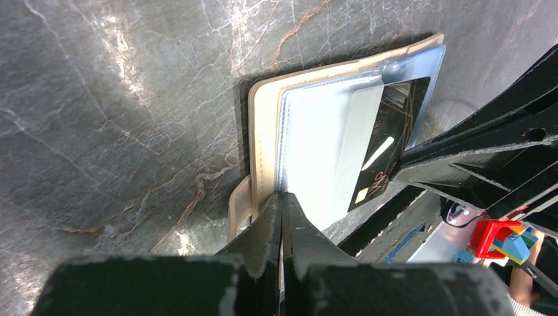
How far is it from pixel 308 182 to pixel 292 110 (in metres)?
0.046

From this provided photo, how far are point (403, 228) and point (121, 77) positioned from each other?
319 millimetres

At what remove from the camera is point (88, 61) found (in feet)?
0.260

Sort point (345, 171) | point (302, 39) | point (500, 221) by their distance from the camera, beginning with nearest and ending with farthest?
point (302, 39) → point (345, 171) → point (500, 221)

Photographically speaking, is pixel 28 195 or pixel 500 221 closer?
pixel 28 195

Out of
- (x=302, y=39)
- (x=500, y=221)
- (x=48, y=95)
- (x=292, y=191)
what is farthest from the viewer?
(x=500, y=221)

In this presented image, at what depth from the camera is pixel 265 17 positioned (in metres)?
0.109

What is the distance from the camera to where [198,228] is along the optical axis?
12.8 centimetres

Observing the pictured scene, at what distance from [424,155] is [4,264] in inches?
7.73

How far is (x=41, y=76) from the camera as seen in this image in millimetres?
74

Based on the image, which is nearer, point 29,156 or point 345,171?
point 29,156

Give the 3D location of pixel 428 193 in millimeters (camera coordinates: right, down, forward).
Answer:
(167, 40, 347)

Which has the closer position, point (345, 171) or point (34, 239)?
point (34, 239)

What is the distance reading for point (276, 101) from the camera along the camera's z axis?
12.1 centimetres

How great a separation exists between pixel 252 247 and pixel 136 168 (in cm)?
4.5

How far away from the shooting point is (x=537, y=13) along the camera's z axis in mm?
364

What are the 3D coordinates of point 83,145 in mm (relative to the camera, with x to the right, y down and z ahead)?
(-53, -3, 86)

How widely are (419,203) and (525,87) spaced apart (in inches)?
6.97

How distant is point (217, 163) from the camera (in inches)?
4.76

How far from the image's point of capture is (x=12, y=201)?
80mm

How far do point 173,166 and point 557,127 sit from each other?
19.8 cm

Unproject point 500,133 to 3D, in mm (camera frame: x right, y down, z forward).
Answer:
(130, -15, 180)

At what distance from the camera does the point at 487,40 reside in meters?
0.279
